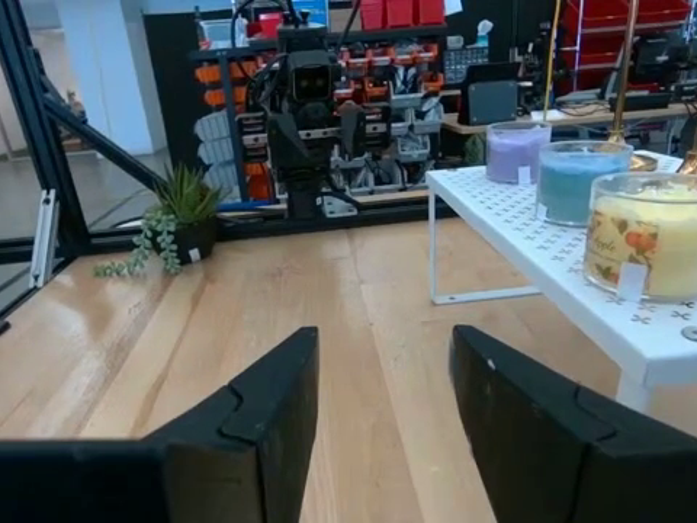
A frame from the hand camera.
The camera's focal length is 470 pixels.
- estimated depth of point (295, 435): 7.7 centimeters
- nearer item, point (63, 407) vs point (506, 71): point (63, 407)
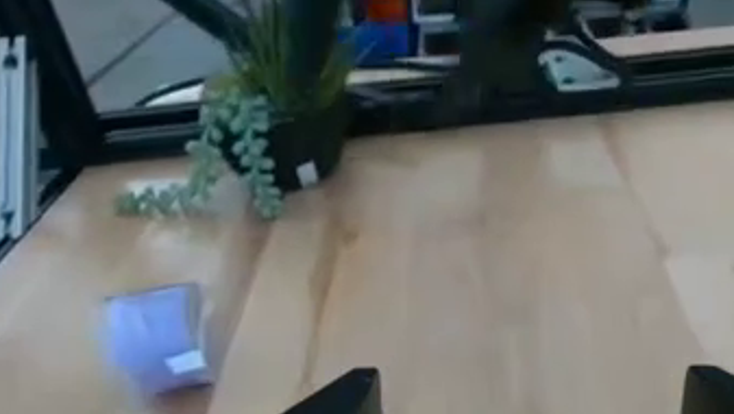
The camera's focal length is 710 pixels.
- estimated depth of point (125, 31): 398.2 centimeters
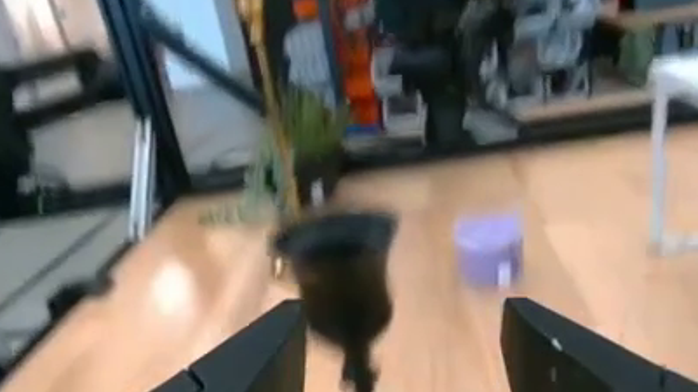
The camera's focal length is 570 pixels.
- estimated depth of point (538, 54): 210.0 centimeters
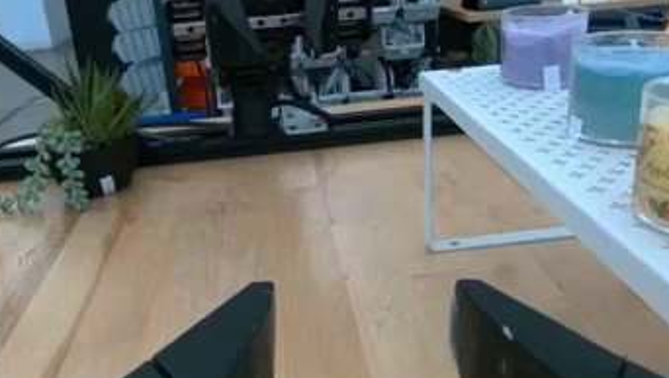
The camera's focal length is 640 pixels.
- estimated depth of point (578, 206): 23.0 centimeters
